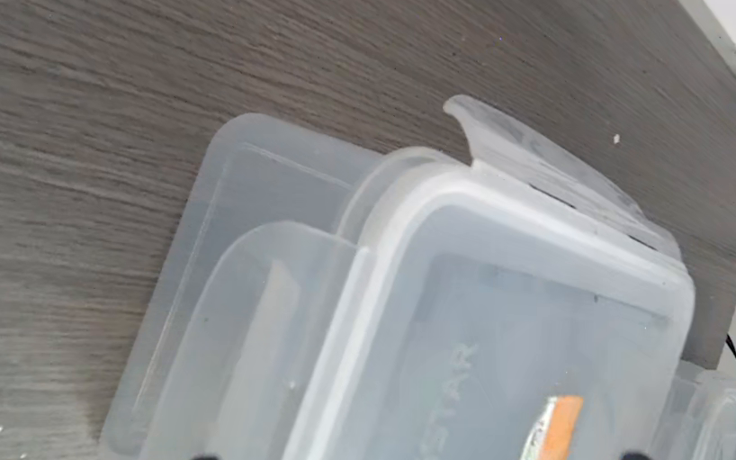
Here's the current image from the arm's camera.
estimated depth of the surface at (614, 287): 25.3cm.
distance from camera to the surface at (45, 142): 18.6cm.
camera-to-surface at (660, 100) distance: 44.7cm.
the surface at (115, 266) depth estimate: 21.1cm.
foreground pick, the surface at (440, 239) vs the surface at (157, 318): The surface at (440, 239).
real distance the surface at (157, 318) to the surface at (440, 239): 11.6cm.
